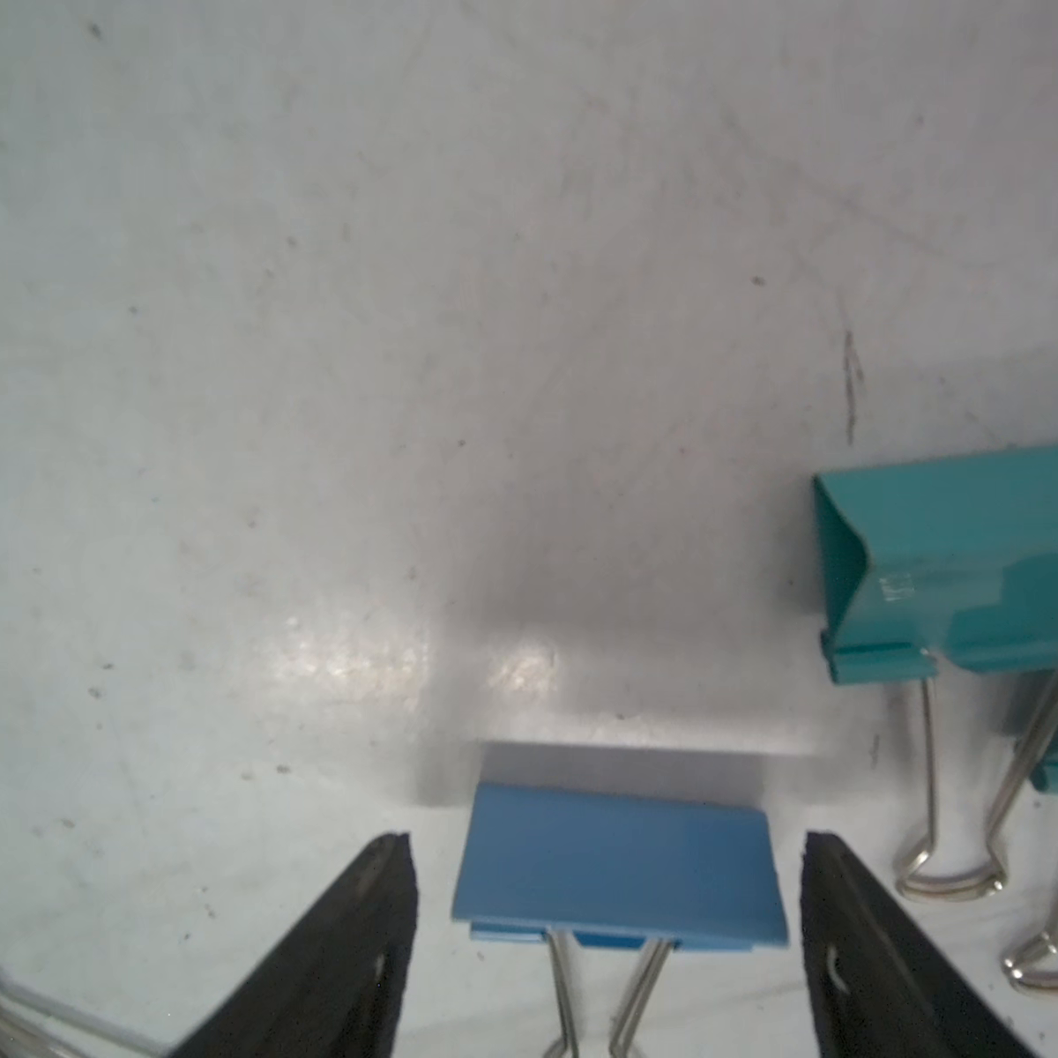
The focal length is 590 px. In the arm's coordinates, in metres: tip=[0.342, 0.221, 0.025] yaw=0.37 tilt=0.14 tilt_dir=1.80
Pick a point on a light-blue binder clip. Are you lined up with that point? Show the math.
Light-blue binder clip: pixel (620, 869)
Spot straight below the gripper: (610, 868)
Error right in the image ≈ 0.002 m
Error up in the image ≈ 0.002 m
Image right, in the arm's axes = (cos(yaw), sin(yaw)) = (cos(0.37), sin(0.37)) = (0.932, 0.362)
Image up, in the arm's axes = (-sin(yaw), cos(yaw)) = (-0.362, 0.932)
Move = error right × image right + error up × image up = 0.002 × (0.932, 0.362) + 0.002 × (-0.362, 0.932) = (0.001, 0.003) m
Goal = tip + move = (0.342, 0.221) + (0.001, 0.003) = (0.343, 0.224) m
Length of the move = √(0.001² + 0.003²) = 0.003 m
Lined up (within 0.02 m)? 0.003 < 0.02, so yes
